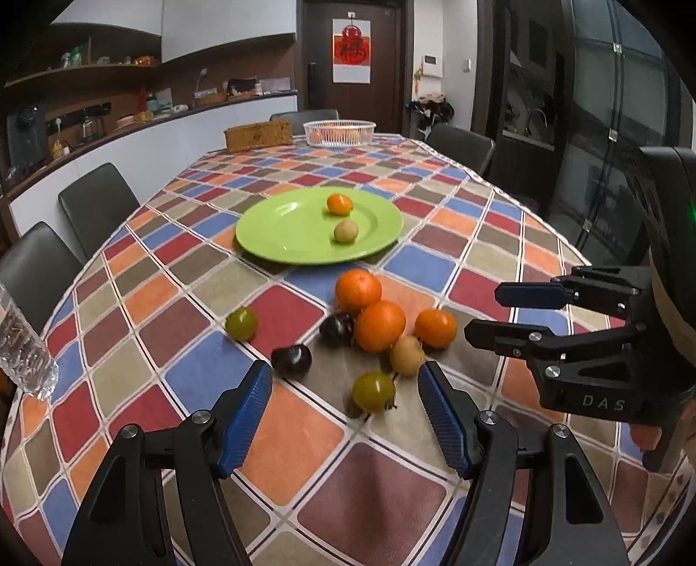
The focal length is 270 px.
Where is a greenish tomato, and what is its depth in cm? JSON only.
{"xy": [242, 323], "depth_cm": 20.2}
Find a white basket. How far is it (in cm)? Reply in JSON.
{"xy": [325, 132], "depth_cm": 75.0}
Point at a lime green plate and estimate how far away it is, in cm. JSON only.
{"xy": [291, 227], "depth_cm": 34.8}
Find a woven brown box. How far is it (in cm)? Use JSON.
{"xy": [264, 134], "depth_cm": 82.0}
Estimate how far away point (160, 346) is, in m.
0.203
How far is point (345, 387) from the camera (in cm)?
18.3
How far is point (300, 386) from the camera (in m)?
0.183
